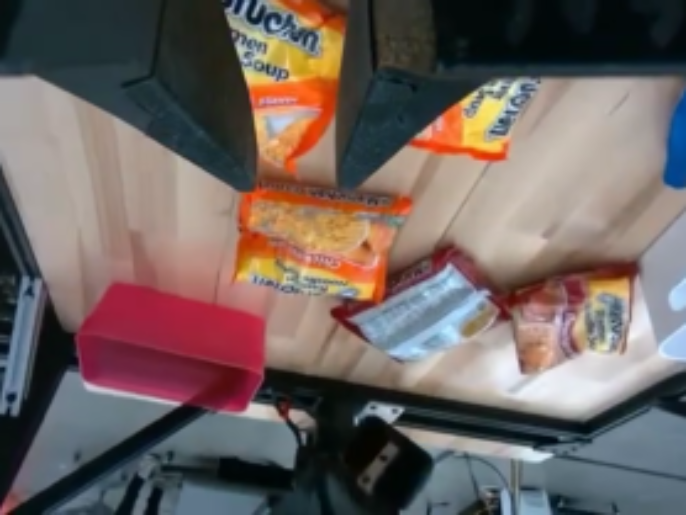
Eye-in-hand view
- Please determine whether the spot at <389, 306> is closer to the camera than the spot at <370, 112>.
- no
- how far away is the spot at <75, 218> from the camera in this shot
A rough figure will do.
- 16 inches
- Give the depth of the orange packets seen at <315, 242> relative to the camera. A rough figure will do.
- 14 inches
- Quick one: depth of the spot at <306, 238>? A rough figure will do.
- 14 inches
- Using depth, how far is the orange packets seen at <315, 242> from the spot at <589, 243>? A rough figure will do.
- 9 inches
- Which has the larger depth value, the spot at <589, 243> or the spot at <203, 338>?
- the spot at <203, 338>
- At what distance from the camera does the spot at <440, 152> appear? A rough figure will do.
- 12 inches
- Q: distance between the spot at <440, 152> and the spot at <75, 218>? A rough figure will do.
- 13 inches
